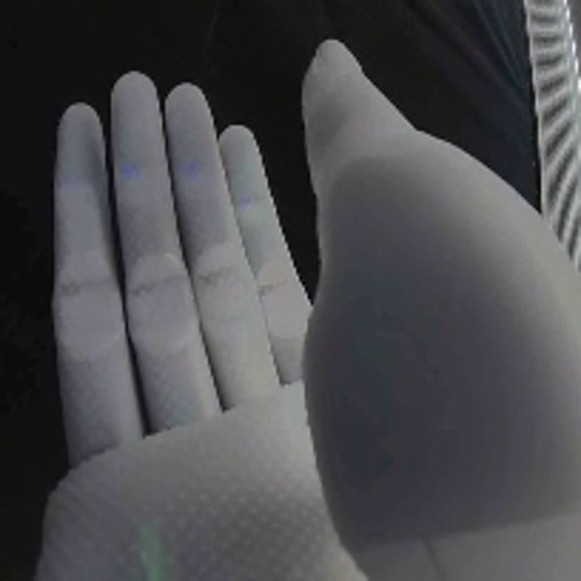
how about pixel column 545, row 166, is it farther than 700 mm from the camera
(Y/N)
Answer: Y
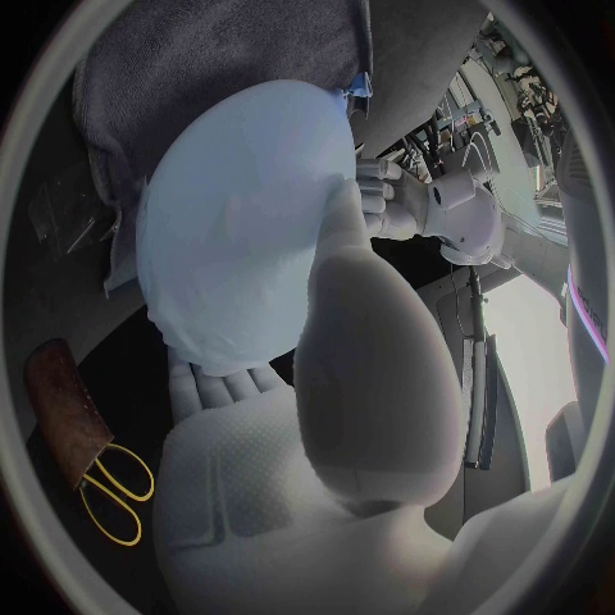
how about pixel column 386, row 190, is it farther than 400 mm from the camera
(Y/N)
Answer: N
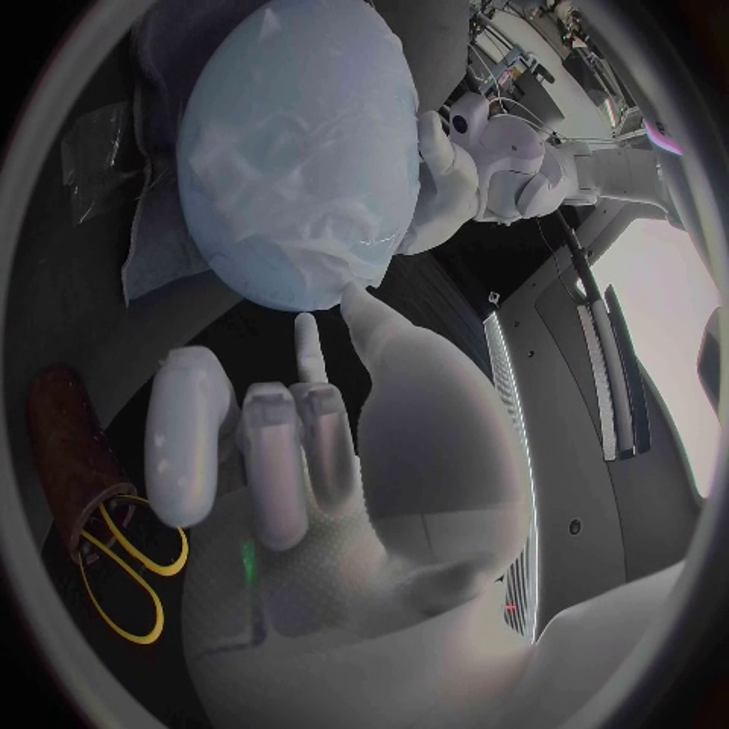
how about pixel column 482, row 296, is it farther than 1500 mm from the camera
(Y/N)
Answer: Y
